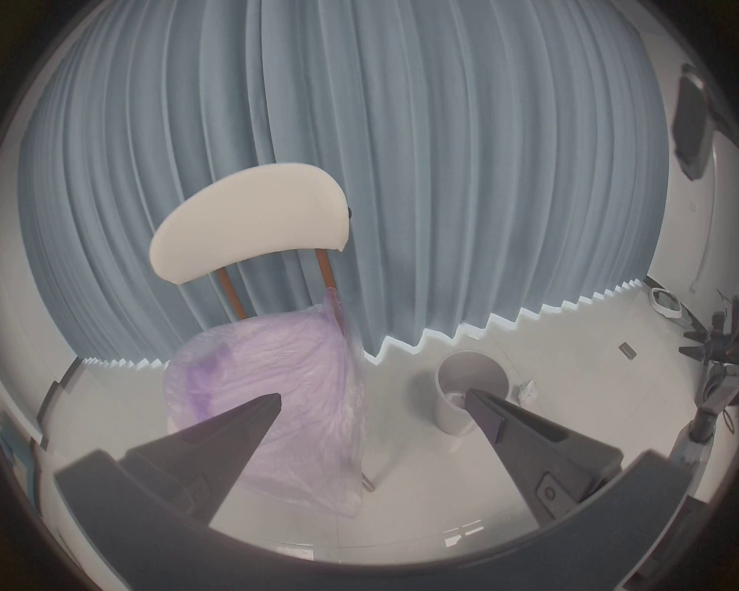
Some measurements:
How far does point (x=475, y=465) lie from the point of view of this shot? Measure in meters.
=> 0.468 meters
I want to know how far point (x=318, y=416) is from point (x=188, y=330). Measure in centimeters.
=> 85.0 centimeters
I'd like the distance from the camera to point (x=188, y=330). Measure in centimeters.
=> 69.8 centimeters
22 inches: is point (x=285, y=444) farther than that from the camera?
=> no
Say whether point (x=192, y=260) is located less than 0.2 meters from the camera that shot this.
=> no
